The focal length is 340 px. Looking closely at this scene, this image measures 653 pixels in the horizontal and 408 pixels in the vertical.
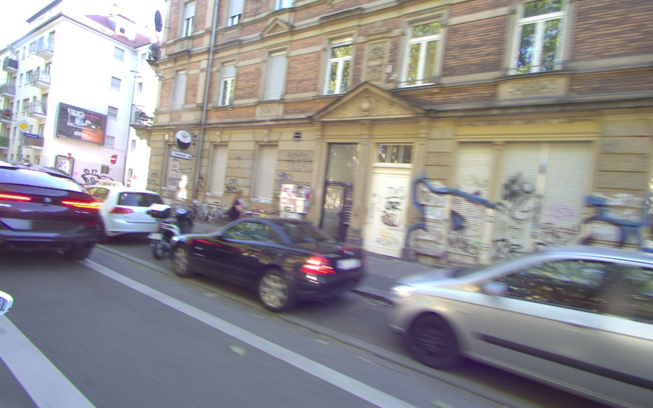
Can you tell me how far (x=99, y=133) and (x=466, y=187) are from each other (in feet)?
110

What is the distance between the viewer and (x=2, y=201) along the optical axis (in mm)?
4941

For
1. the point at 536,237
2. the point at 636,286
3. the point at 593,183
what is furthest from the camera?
the point at 536,237

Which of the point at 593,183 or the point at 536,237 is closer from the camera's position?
the point at 593,183

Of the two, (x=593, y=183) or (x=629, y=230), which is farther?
(x=593, y=183)

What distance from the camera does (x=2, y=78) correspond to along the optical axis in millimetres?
38328

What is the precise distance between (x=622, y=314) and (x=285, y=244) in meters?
3.80

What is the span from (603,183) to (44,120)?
39469 mm

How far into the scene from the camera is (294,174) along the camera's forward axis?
43.2ft

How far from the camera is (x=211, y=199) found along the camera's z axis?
16132mm

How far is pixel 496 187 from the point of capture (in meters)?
9.24

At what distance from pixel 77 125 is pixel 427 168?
32.4 metres

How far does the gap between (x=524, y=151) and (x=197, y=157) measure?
1404 cm

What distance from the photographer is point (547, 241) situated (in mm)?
8664

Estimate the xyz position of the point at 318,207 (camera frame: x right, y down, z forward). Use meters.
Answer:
(-0.34, -0.19, 12.54)

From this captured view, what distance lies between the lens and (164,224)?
748 centimetres

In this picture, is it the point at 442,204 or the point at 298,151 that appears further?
the point at 298,151

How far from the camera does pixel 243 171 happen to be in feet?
48.7

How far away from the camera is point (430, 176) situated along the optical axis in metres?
10.1

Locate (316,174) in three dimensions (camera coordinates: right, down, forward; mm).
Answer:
(-427, -1376, 12543)

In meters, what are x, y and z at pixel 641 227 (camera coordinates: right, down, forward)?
(6.97, 0.31, 7.46)

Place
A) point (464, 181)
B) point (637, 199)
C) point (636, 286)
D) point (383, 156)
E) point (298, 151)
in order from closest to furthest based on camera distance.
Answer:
point (636, 286)
point (637, 199)
point (464, 181)
point (383, 156)
point (298, 151)

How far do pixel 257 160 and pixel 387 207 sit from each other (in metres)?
6.39
